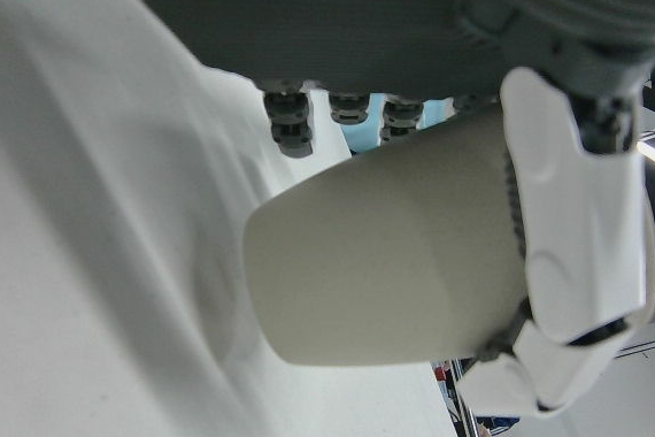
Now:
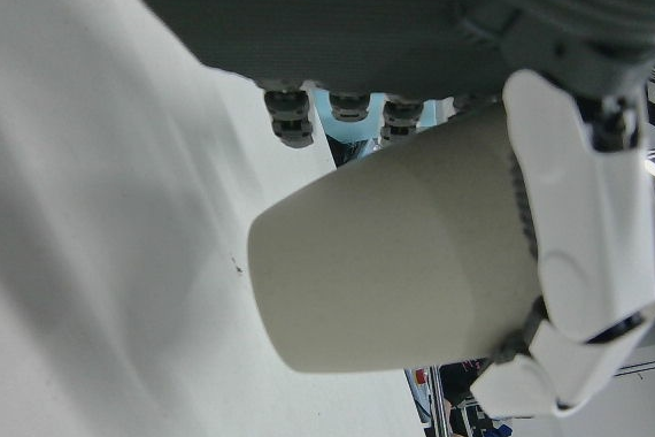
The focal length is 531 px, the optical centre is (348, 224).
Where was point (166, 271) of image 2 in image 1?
hidden
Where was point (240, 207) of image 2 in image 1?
hidden
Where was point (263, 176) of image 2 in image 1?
hidden
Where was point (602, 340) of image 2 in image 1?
on the gripper
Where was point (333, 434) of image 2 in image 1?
out of view
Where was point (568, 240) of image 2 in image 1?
moved
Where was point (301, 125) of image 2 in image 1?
on the gripper
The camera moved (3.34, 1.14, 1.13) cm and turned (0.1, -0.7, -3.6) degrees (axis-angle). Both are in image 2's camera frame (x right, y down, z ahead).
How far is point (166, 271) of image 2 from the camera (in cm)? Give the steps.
Match in image 1: hidden, so can't triangulate
Estimated depth ≈ 19.8 cm
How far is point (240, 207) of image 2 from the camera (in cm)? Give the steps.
Match in image 1: hidden, so can't triangulate
Estimated depth ≈ 28.3 cm
